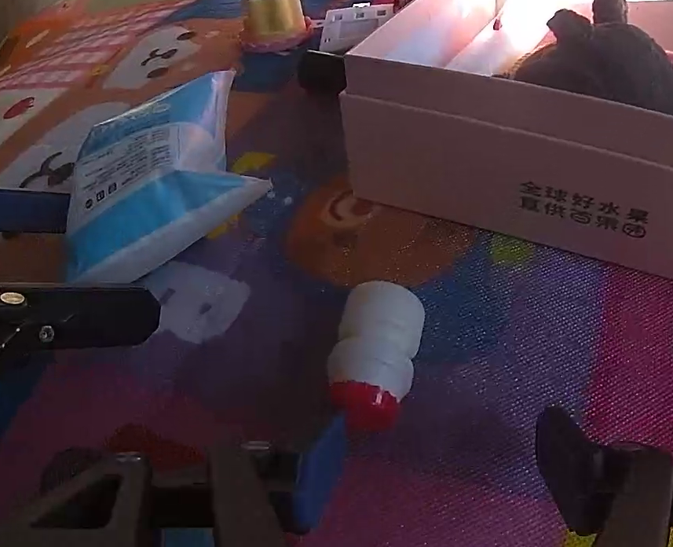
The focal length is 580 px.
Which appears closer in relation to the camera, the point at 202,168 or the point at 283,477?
the point at 283,477

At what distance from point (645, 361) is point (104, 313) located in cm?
17.8

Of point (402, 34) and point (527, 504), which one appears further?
point (402, 34)

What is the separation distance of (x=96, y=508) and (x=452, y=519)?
0.108m

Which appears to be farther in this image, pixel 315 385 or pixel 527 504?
pixel 315 385

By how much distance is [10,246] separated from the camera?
28.2 centimetres

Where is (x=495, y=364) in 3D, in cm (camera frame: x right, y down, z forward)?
(5.3, 3.0, 18.9)

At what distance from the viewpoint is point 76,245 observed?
0.220m

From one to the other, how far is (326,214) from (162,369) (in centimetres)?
9.7

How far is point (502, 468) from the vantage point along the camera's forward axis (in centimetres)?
16.2

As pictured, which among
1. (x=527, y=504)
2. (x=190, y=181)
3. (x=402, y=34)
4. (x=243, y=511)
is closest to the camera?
(x=243, y=511)

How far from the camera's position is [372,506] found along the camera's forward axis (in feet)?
0.529

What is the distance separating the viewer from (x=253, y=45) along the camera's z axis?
0.392m

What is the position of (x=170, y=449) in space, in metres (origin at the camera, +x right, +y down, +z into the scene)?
(-0.057, 0.058, 0.184)

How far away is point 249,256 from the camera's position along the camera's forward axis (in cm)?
24.4

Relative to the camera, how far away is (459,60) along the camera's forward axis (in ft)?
0.927

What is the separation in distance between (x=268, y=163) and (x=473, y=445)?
178 millimetres

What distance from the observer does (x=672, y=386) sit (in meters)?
0.169

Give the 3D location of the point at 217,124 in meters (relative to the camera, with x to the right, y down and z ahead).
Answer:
(-0.053, -0.064, 0.246)

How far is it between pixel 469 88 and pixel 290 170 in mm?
113

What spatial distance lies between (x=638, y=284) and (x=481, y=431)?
3.47 inches

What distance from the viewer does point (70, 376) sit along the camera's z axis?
0.213m

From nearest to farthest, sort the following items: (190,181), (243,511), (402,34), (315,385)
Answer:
1. (243,511)
2. (315,385)
3. (190,181)
4. (402,34)
